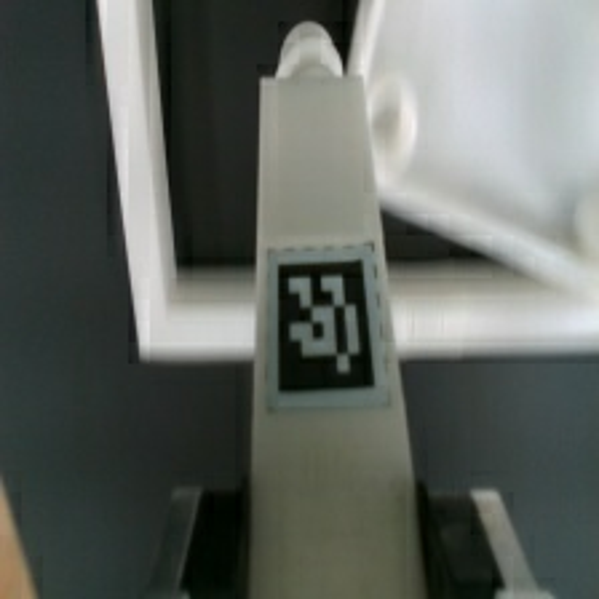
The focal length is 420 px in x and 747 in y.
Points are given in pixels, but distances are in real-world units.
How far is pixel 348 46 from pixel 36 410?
0.30 metres

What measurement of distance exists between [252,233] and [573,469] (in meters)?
0.32

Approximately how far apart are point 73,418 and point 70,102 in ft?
0.52

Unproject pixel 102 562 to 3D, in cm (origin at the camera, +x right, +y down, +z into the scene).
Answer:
(-19.6, 14.7, 41.3)

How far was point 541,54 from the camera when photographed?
26.8 cm

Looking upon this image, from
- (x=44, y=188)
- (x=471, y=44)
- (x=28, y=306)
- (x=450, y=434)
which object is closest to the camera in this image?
(x=471, y=44)

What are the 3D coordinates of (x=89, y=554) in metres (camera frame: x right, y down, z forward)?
(-0.207, 0.141, 0.409)

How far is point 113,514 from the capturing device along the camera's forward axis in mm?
392

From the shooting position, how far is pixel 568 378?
1.160 feet

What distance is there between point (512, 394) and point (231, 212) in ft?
0.81

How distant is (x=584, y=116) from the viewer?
281 mm

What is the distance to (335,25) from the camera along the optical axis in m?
0.26

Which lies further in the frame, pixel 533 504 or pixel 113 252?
pixel 533 504

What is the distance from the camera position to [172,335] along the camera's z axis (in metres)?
0.30

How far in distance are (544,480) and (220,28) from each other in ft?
1.17

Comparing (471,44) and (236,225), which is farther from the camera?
(236,225)

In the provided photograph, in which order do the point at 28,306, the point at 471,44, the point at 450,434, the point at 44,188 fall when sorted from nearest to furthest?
the point at 471,44, the point at 44,188, the point at 28,306, the point at 450,434

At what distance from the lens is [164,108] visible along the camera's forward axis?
0.894ft

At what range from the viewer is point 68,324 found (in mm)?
324

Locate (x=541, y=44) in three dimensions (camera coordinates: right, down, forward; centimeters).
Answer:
(14.9, -8.8, 26.6)

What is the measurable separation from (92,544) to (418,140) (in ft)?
1.18

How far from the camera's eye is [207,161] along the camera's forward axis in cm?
28.5

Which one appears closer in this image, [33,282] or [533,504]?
[33,282]
